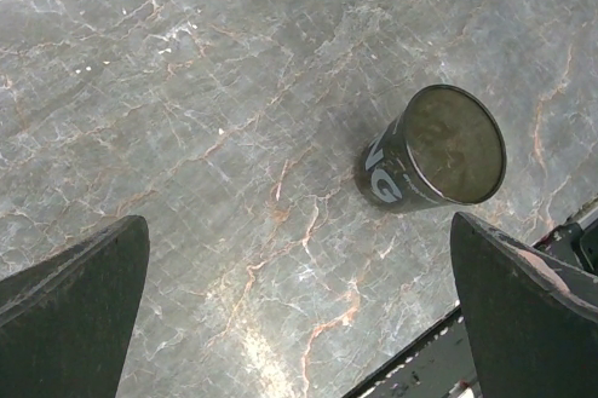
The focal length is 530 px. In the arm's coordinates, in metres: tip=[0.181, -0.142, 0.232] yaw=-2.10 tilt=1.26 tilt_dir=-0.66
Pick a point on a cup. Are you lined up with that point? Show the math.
Cup: at (432, 162)
Going straight down, the gripper lands at: (165, 295)
Error right in the picture ≈ 0.153 m
Error up in the picture ≈ 0.084 m
Picture right, in the arm's axes = (cos(yaw), sin(yaw)) = (cos(-2.10), sin(-2.10)) = (-0.505, -0.863)
Picture up, in the arm's axes = (-sin(yaw), cos(yaw)) = (0.863, -0.505)
Move = error right · picture right + error up · picture up = 0.153 · (-0.505, -0.863) + 0.084 · (0.863, -0.505) = (-0.005, -0.174) m
Target = tip + move = (0.181, -0.142) + (-0.005, -0.174) = (0.176, -0.316) m
Distance to move = √((-0.005)² + (-0.174)²) = 0.174 m
Lined up (within 0.02 m)? 0.174 ≥ 0.02, so no
